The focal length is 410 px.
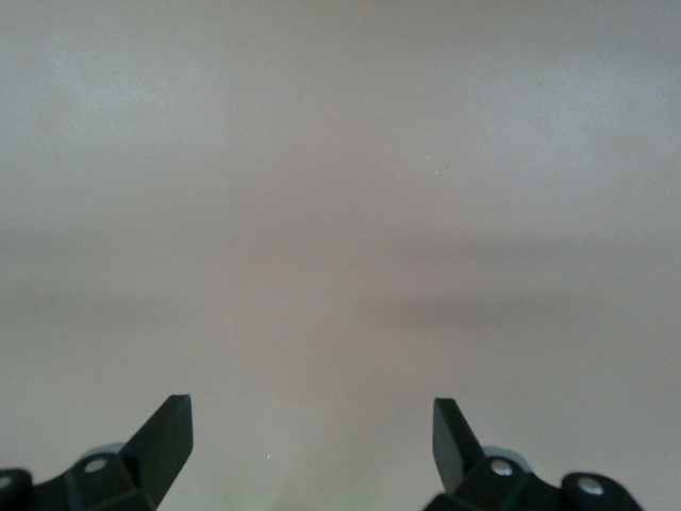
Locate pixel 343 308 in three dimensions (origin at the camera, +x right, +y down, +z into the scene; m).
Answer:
(0.000, 0.069, 0.562)

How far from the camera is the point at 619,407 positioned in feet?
2.03

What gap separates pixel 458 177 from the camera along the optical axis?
20.71 inches

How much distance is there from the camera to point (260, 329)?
0.56 metres

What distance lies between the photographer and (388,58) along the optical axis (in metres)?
0.49

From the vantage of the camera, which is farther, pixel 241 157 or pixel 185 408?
pixel 241 157

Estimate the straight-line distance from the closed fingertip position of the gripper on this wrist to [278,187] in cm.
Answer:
39.1

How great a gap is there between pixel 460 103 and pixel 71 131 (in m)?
0.47

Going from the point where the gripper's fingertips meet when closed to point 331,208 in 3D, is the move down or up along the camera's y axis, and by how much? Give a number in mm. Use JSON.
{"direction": "up", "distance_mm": 122}

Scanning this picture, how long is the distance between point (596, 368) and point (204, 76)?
0.67 metres

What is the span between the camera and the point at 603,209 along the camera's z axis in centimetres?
54.2

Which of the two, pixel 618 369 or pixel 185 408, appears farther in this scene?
pixel 618 369

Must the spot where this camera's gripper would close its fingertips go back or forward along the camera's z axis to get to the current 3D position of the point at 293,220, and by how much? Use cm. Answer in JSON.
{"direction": "forward", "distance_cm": 36.6}

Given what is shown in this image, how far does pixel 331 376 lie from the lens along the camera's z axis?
58.6cm

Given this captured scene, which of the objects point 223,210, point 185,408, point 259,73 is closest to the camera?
point 185,408

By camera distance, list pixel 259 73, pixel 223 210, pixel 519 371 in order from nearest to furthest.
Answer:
pixel 259 73 → pixel 223 210 → pixel 519 371

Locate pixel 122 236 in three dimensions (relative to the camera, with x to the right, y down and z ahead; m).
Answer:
(-0.282, -0.026, 0.523)

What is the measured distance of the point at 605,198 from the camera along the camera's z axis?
53.9cm

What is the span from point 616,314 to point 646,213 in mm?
145

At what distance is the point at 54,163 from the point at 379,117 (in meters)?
0.40

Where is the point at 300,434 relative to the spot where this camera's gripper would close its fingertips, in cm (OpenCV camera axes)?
(-5.2, 20.3, 44.3)

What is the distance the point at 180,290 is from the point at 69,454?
31.0cm

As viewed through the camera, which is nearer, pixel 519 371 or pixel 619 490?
pixel 619 490

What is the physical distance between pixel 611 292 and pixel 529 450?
27.2 centimetres

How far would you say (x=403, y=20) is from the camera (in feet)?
1.57

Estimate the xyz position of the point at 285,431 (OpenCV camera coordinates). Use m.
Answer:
(-0.085, 0.257, 0.605)

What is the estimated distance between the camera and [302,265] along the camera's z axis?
545 mm
